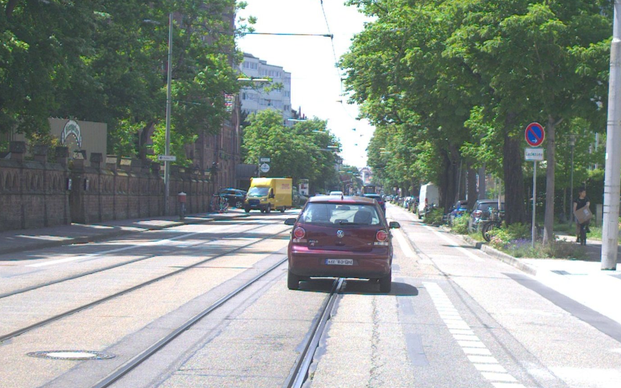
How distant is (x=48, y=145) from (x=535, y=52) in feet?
80.3

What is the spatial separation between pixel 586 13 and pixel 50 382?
101 ft

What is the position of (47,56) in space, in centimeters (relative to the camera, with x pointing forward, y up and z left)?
(5610, 496, 952)

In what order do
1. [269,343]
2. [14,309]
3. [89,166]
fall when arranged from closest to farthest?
[269,343] → [14,309] → [89,166]

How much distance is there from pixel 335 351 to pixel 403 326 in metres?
2.69

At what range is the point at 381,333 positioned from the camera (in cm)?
1669

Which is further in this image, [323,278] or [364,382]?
[323,278]

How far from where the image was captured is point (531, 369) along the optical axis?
541 inches

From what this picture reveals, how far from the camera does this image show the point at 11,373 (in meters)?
12.4

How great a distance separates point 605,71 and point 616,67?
516 mm

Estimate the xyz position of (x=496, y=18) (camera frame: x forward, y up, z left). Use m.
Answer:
(38.89, 4.40, -4.69)

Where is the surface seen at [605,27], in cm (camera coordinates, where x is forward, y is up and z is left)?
(3908, 420, -751)

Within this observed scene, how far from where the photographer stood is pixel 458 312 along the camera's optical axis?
65.7 feet

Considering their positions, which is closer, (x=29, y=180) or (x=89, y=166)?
(x=29, y=180)

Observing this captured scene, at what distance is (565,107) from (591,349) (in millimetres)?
24229

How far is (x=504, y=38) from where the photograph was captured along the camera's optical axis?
128 ft

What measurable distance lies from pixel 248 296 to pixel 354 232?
185 cm

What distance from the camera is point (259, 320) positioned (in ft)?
58.9

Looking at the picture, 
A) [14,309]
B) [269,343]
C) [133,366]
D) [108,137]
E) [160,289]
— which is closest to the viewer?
[133,366]

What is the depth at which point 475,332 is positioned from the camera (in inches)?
678

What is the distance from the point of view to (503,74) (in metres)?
42.2

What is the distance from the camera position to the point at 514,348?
15.5 meters

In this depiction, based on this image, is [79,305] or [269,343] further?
[79,305]
